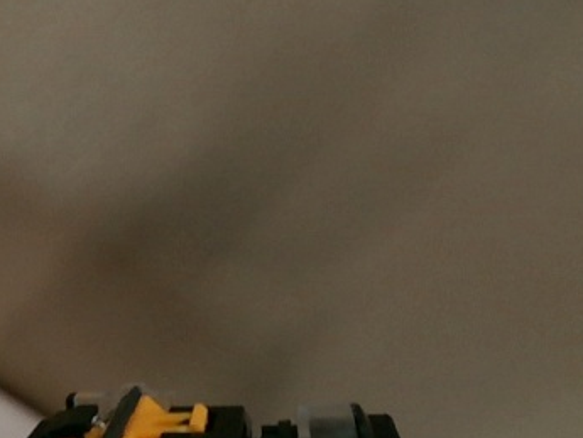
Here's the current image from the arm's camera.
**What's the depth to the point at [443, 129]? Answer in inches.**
10.6 in.

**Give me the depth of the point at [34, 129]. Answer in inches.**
10.9 in.

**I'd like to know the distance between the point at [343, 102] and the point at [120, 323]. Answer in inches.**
6.1 in.

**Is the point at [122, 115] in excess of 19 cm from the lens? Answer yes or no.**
Yes.

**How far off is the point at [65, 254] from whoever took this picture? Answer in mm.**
306 mm.

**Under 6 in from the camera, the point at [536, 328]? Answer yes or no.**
No.

